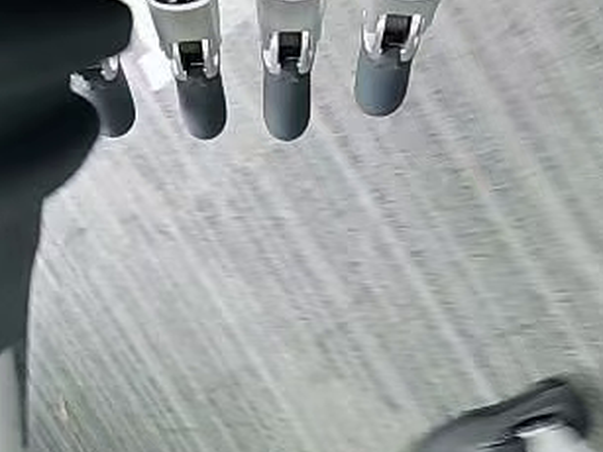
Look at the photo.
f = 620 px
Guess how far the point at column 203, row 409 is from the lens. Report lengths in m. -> It's 0.740 m away.
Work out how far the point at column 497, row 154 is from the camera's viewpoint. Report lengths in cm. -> Around 61.1 cm.
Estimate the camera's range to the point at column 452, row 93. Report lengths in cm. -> I'd say 60.5 cm.
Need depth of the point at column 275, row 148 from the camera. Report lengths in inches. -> About 25.7 in.
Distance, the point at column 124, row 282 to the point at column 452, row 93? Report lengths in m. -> About 0.421 m, straight-line.
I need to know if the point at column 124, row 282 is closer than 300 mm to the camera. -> No.
